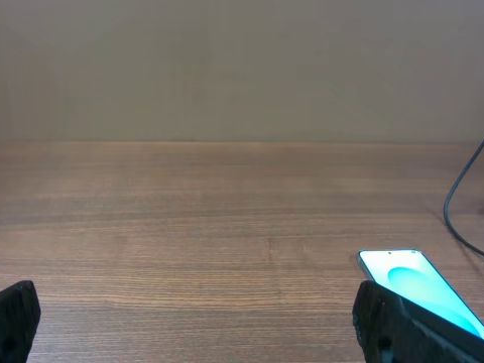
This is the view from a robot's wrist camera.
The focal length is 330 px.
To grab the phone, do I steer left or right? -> right
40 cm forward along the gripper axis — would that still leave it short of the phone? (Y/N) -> N
